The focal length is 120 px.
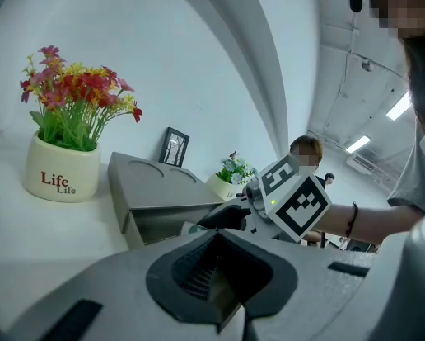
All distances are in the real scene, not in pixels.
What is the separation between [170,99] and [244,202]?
0.421 m

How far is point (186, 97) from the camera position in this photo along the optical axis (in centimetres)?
44.2

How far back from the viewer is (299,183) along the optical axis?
10.9cm

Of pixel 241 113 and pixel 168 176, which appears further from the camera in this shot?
pixel 241 113

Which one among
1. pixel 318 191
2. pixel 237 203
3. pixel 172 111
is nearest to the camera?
pixel 318 191

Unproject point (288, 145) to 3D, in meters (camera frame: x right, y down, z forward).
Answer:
(1.152, -0.374, 1.689)

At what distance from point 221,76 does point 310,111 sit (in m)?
3.236

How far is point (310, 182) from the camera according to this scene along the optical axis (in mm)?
108

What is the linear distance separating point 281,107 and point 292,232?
110.4 cm

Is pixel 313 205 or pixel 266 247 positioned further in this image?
pixel 313 205

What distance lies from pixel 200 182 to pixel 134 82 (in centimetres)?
36.5

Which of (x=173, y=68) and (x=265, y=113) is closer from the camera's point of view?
(x=173, y=68)

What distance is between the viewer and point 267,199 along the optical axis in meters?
0.131

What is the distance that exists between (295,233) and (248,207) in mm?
82

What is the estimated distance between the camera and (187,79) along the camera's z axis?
1.319ft

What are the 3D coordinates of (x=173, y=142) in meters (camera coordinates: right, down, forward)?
(-0.158, -0.113, 0.484)

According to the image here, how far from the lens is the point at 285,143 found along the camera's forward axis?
169.3 centimetres

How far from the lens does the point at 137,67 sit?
10.65 inches

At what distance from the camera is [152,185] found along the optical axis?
21.3 cm

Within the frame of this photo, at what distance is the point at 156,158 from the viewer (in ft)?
1.575

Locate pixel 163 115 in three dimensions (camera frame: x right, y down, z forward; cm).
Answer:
(-18.0, -19.9, 41.7)

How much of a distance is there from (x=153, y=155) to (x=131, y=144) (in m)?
0.098

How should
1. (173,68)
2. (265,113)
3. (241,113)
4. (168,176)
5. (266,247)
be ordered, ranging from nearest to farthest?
1. (266,247)
2. (168,176)
3. (173,68)
4. (241,113)
5. (265,113)
